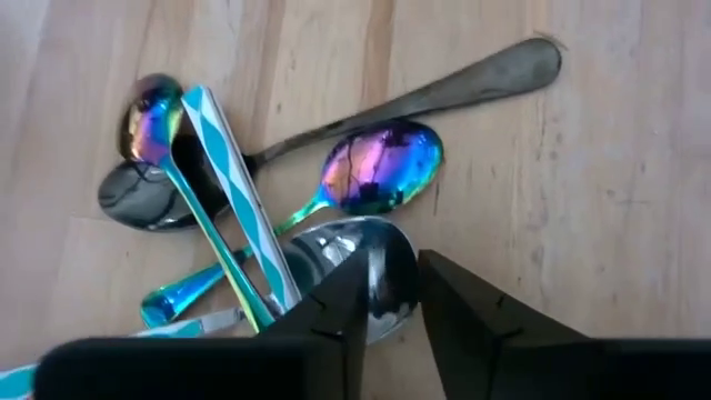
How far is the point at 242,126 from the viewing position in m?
0.141

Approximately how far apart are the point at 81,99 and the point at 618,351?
0.694ft

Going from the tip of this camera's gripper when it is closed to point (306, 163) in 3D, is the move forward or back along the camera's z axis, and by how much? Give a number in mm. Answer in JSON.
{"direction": "forward", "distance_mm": 22}

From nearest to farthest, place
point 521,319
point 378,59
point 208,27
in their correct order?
1. point 521,319
2. point 378,59
3. point 208,27

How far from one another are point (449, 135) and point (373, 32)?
4.9 cm

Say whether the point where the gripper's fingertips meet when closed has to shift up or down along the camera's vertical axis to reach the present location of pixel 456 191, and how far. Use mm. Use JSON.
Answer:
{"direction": "up", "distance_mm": 22}

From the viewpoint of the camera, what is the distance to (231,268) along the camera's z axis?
0.398 feet

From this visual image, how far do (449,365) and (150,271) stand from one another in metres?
0.121

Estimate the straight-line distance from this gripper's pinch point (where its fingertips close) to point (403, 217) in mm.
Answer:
18

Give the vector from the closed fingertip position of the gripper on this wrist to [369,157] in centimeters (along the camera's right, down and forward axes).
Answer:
(-0.7, -3.3, 1.0)

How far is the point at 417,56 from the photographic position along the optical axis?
0.128m

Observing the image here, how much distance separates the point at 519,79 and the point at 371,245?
7.3cm

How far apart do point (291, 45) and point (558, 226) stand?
0.116 meters

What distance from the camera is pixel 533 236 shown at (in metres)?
0.109

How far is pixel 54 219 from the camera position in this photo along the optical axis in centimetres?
15.9

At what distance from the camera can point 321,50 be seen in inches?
5.41

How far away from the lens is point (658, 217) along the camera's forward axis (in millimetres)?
102

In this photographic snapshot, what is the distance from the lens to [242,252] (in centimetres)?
12.8

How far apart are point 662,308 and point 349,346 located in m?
0.094

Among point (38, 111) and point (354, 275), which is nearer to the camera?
point (354, 275)

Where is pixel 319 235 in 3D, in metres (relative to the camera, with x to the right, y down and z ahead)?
(-0.012, 0.010, 0.110)

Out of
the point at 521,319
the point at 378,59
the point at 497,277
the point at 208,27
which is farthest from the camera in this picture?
the point at 208,27

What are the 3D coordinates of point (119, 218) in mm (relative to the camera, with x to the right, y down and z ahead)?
(-90, 6, 134)

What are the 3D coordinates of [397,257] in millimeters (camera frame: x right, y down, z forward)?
(11, 16, 103)

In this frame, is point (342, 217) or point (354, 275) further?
point (342, 217)

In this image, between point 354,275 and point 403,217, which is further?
point 403,217

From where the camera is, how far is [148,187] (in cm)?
13.2
